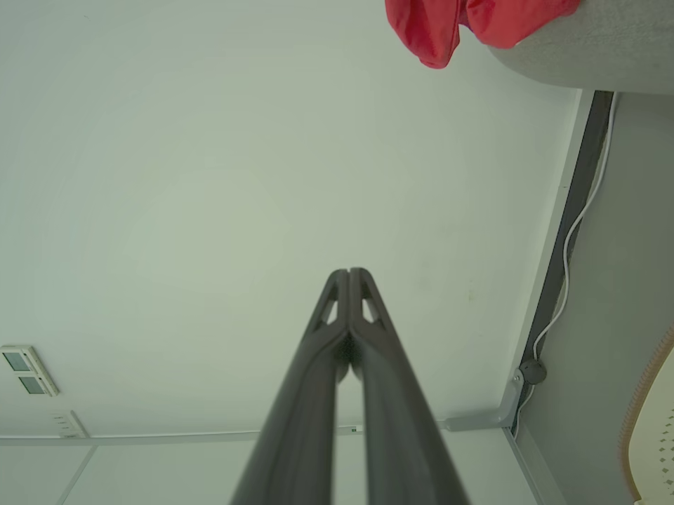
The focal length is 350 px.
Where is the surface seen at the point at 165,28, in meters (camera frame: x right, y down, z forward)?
(-0.240, -0.315, 0.477)

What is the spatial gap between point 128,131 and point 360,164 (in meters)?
0.37

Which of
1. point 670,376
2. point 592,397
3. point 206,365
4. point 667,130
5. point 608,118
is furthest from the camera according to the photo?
point 206,365

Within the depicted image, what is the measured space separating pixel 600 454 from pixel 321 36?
847 mm

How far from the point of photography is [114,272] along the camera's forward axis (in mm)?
664

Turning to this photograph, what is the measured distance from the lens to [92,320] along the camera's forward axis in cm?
71.8

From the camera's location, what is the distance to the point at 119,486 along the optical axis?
0.81 meters

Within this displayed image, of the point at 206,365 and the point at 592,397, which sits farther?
the point at 206,365

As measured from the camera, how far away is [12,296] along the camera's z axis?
687 mm

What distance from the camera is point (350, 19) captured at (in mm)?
480

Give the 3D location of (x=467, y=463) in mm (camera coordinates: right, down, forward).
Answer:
(298, 480, 777)

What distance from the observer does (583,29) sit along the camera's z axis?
0.716 feet

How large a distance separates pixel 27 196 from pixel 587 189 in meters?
0.98

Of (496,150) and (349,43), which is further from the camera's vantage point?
(496,150)

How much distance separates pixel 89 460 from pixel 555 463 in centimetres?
111.7

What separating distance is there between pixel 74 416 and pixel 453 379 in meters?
0.94

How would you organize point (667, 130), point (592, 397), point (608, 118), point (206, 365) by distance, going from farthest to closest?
point (206, 365) > point (592, 397) > point (608, 118) > point (667, 130)

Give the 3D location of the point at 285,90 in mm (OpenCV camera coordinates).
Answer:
(-77, -244, 520)

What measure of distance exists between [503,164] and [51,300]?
0.91m

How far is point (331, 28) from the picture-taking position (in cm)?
48.4

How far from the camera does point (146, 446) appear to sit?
891mm

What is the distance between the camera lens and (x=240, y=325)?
0.73m

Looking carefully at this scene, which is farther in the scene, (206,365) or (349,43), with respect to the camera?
(206,365)
